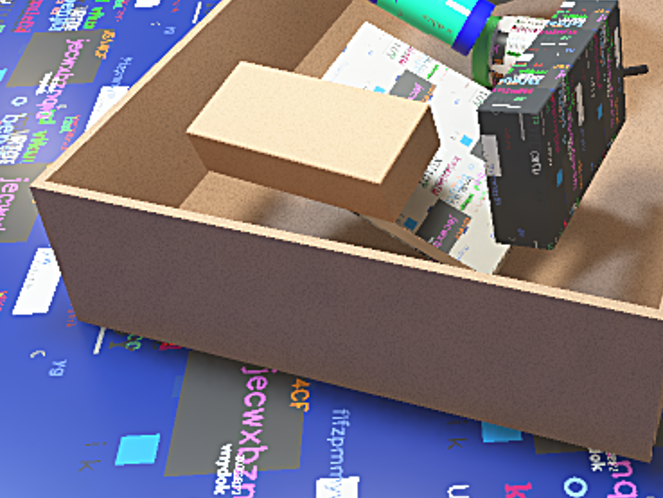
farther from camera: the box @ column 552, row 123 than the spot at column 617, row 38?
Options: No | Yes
No
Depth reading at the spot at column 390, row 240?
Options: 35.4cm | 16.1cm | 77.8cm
77.8cm
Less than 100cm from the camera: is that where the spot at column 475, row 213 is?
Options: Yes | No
Yes
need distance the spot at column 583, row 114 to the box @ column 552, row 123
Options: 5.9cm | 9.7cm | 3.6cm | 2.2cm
5.9cm
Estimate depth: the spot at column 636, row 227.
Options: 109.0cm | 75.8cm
75.8cm
